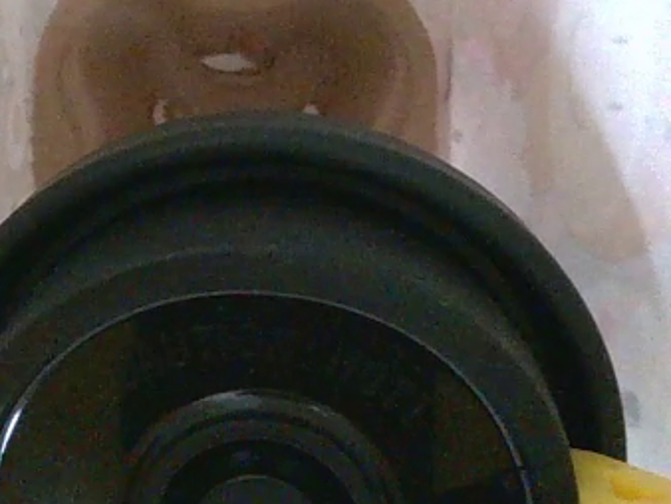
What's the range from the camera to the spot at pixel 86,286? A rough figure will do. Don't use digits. Seven centimetres.
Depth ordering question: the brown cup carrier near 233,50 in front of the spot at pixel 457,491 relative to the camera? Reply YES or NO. NO.
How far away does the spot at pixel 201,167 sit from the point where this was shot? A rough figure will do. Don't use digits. Eight centimetres.
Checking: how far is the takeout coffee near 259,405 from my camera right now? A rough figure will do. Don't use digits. Seven centimetres.
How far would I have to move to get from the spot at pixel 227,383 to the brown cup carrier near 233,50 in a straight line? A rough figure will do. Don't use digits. Fifteen centimetres.
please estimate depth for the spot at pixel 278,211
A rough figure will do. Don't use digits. Eight centimetres.
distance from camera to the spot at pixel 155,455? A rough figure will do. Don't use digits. Eight centimetres.
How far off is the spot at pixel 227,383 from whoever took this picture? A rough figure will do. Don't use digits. Eight centimetres.
